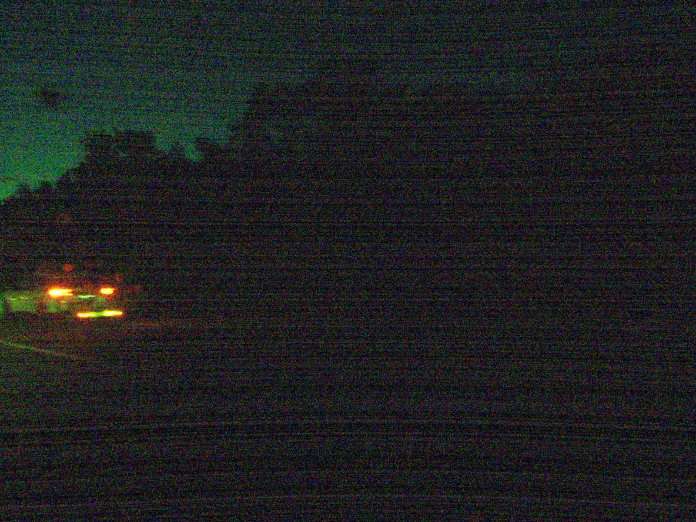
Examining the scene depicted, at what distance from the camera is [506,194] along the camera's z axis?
21.6 metres

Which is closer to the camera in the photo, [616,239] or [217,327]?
[217,327]

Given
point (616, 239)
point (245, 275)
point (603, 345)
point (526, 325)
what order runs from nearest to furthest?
point (603, 345), point (526, 325), point (616, 239), point (245, 275)

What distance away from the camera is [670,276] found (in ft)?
38.2

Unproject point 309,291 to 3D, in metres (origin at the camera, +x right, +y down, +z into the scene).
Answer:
(-1.60, 1.24, 18.42)

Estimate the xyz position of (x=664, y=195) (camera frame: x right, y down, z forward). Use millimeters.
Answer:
(12143, -2405, 15760)

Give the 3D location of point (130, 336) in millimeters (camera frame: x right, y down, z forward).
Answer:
(-5344, 1796, 10831)

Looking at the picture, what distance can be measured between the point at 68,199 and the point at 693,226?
83782 mm

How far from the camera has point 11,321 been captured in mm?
14443

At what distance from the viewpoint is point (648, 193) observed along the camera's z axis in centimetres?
1629

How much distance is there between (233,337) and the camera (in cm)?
1064

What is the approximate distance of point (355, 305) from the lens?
52.3 feet

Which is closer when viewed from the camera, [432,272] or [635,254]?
[635,254]

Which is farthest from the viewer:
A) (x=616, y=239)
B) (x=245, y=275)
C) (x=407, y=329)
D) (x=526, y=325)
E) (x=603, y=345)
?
(x=245, y=275)

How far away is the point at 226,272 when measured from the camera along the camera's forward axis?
2331 cm

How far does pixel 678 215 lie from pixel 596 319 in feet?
30.9

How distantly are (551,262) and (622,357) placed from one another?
7.03m

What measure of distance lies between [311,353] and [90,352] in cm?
437

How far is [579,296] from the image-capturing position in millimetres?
12131

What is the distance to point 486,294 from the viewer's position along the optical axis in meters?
14.1

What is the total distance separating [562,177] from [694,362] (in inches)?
850

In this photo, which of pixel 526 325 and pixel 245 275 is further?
pixel 245 275

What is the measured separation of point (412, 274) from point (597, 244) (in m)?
6.75
